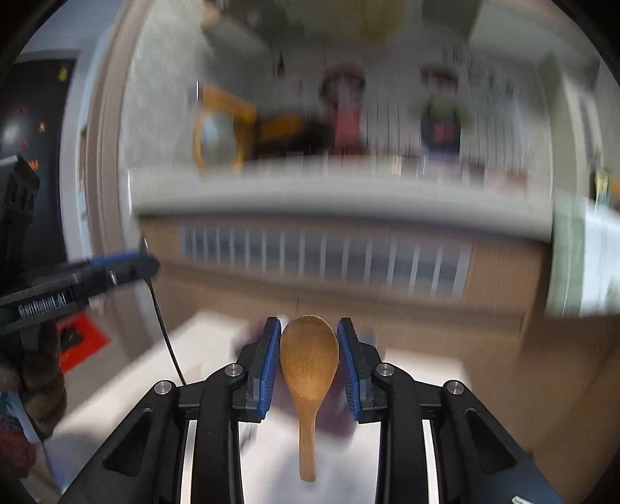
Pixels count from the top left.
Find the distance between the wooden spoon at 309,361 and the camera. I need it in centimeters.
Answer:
10.6 centimeters
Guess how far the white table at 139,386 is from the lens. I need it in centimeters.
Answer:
30.2 centimeters
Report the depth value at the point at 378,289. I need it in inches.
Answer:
14.7 inches
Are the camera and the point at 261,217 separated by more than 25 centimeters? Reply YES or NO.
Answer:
YES
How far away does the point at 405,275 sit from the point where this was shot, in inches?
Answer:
13.8 inches
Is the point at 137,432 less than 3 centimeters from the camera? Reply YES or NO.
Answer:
NO
